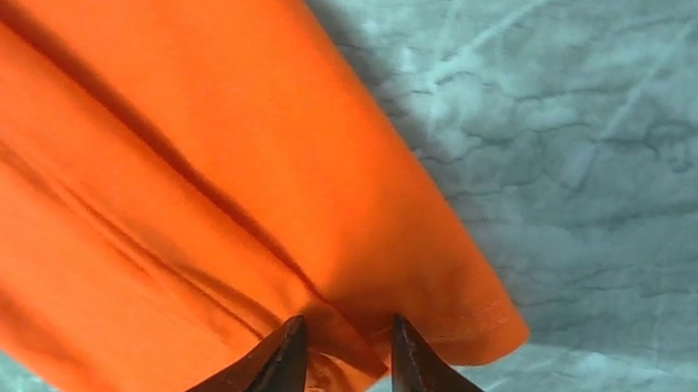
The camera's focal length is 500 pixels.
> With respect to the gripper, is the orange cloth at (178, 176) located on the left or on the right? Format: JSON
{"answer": "left"}
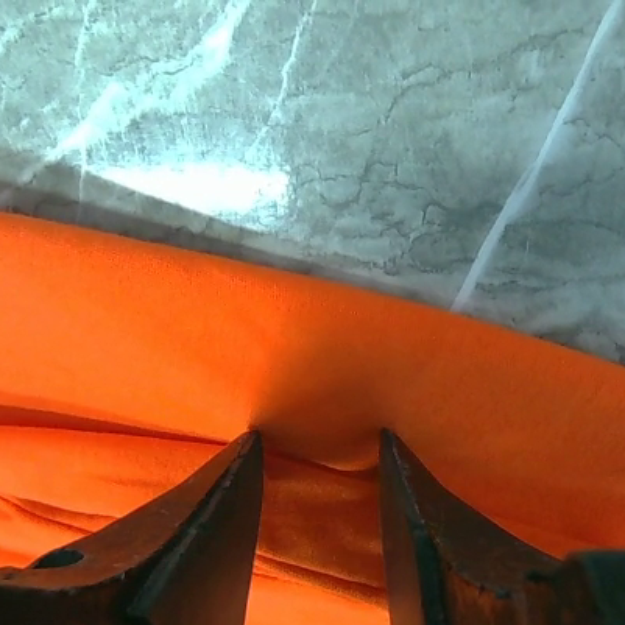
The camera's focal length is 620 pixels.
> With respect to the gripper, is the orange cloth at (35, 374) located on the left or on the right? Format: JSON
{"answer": "left"}
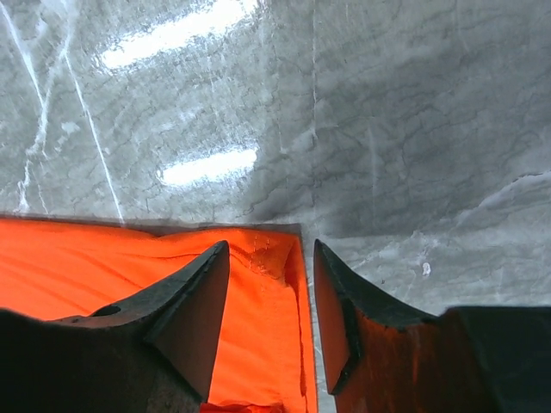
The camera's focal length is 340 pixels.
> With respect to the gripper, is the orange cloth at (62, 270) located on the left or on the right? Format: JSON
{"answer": "left"}
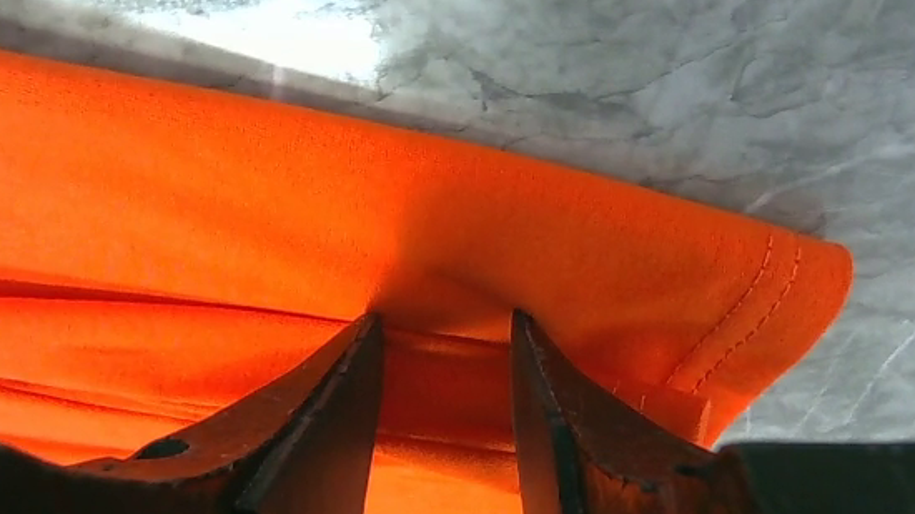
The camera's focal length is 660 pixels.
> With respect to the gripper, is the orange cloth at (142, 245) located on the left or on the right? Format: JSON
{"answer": "left"}
